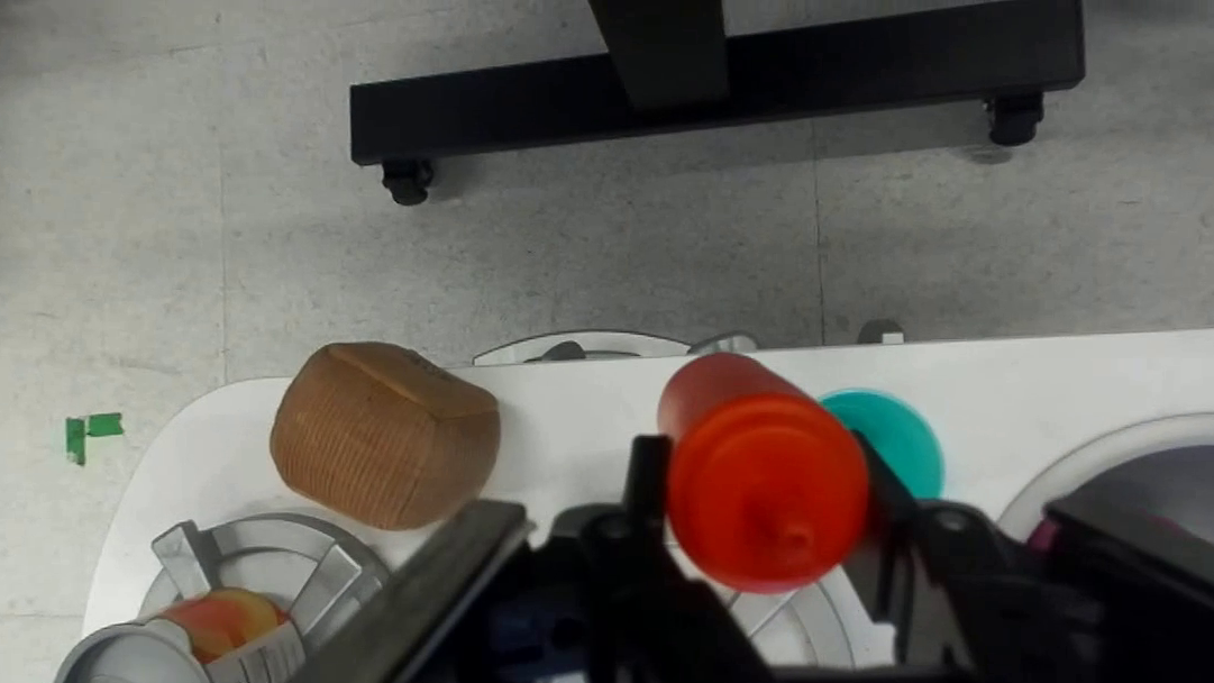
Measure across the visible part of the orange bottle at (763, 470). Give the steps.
True size ≈ 3.4 cm
Edge pixels: (668, 480), (864, 461)
Size in the image = sqrt((864 - 668)^2 + (480 - 461)^2) = 197 px
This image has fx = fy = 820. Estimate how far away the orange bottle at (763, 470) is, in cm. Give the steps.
Depth = focal length * true size / size in the image = 820 * 3.4 / 197 = 14.2 cm
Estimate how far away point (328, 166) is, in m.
0.859
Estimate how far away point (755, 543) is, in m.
0.144
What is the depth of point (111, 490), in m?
0.900
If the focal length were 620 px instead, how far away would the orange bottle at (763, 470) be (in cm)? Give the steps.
Depth = focal length * true size / size in the image = 620 * 3.4 / 197 = 10.7 cm
